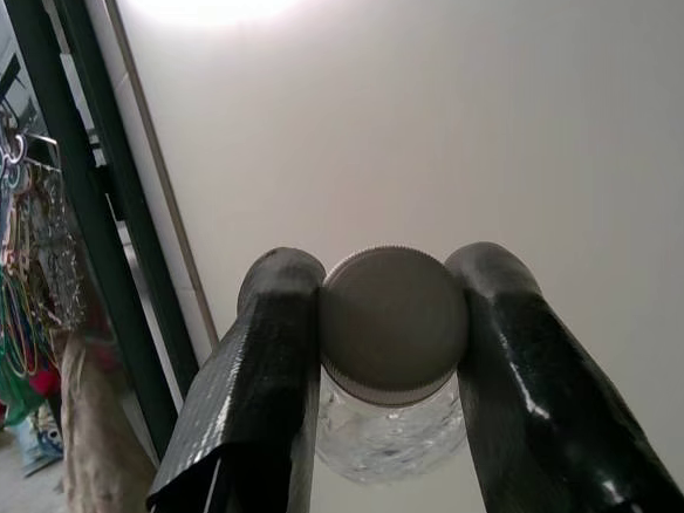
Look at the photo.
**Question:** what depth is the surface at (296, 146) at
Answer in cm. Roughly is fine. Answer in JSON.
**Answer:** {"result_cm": 40}

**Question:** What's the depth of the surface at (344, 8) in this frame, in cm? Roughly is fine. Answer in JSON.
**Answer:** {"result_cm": 32}

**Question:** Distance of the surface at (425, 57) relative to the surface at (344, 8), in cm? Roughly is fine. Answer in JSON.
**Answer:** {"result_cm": 8}

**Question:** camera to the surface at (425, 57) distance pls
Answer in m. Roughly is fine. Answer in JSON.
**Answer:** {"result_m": 0.28}

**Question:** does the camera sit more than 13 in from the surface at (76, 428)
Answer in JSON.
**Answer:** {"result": true}

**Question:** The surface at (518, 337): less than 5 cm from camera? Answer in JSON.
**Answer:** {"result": false}

